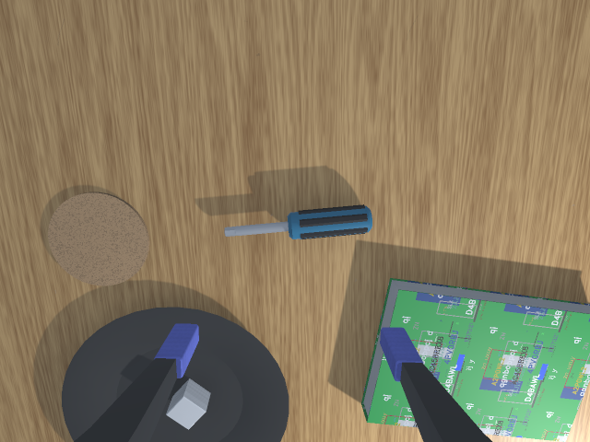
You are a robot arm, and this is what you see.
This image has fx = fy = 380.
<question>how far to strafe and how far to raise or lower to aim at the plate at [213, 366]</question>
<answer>Correction is 7.9 cm left and 15.6 cm down.</answer>
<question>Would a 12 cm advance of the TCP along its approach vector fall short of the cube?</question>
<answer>Yes</answer>
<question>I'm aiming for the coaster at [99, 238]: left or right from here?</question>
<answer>left</answer>
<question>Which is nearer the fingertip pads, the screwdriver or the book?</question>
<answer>The screwdriver, it's closer.</answer>
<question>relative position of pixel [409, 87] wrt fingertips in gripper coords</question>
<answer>Pixel [409, 87] is 10.1 cm right, 11.0 cm up and 21.4 cm forward.</answer>
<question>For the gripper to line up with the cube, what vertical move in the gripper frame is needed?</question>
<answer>Nudge it 17.6 cm down.</answer>
